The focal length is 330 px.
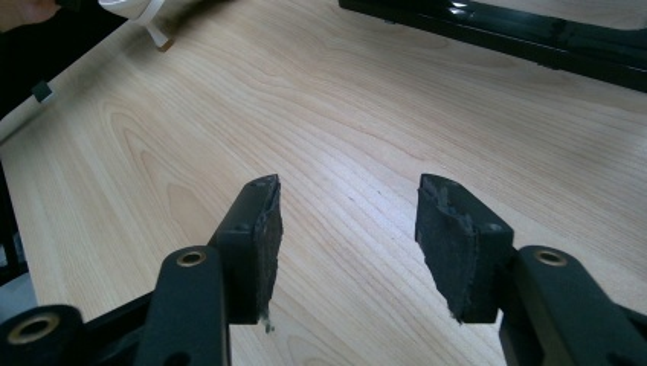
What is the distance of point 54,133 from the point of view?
1.199 ft

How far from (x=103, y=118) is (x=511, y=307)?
401mm

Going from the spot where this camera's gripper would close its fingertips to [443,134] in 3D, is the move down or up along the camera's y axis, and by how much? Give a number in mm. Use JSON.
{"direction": "up", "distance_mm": 37}

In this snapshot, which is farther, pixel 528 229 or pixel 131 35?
pixel 131 35

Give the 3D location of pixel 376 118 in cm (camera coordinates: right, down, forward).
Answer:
(3.8, -4.6, 23.5)

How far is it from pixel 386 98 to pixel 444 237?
0.176m

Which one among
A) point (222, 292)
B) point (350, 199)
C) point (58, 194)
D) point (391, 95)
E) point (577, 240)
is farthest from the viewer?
point (58, 194)

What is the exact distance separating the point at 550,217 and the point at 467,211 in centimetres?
12.2

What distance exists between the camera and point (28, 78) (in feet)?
1.489

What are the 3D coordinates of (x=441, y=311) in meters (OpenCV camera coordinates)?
(0.058, 0.063, 0.162)

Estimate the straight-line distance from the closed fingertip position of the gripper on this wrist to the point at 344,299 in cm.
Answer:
8.7

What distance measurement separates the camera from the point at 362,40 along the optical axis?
0.282 m

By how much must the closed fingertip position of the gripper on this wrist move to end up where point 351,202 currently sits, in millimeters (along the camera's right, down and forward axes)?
(9, 6, 95)

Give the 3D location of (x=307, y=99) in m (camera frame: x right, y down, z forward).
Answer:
(-0.012, -0.066, 0.266)

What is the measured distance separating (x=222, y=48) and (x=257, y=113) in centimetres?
11.9

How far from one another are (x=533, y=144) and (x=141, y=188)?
0.287 meters

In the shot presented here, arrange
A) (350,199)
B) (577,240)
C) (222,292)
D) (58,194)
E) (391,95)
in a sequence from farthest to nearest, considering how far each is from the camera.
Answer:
(58,194)
(391,95)
(350,199)
(577,240)
(222,292)

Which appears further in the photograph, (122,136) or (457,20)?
(122,136)

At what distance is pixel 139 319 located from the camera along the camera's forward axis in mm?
65

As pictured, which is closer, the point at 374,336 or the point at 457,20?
the point at 374,336

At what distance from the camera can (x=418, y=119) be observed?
0.732 ft

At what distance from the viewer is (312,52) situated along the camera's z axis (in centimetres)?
29.5

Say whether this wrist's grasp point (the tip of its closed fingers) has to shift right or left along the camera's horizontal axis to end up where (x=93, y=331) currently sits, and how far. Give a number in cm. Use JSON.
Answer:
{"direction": "left", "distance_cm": 5.1}

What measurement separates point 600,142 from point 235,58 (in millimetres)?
298

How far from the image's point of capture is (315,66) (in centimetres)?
28.4

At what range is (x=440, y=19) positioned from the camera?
250mm

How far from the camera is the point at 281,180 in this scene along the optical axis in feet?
0.764
